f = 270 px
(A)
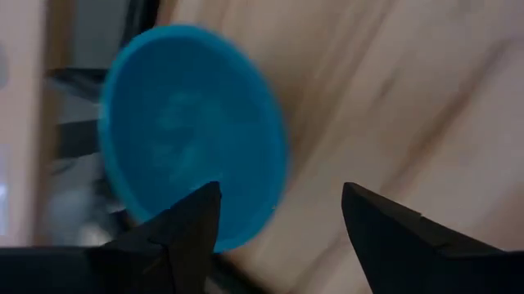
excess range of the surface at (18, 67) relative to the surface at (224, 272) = 4 cm.
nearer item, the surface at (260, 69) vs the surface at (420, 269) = The surface at (420, 269).
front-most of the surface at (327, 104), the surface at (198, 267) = The surface at (198, 267).
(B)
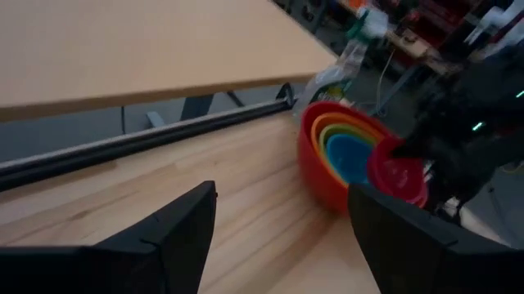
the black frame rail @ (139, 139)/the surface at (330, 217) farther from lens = The surface at (330, 217).
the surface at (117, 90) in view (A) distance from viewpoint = 20 cm.
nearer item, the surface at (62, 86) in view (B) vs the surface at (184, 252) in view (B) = The surface at (184, 252) in view (B).
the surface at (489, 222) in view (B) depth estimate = 244 cm.
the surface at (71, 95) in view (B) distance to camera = 39 cm.
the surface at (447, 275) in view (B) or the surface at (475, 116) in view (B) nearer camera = The surface at (447, 275) in view (B).
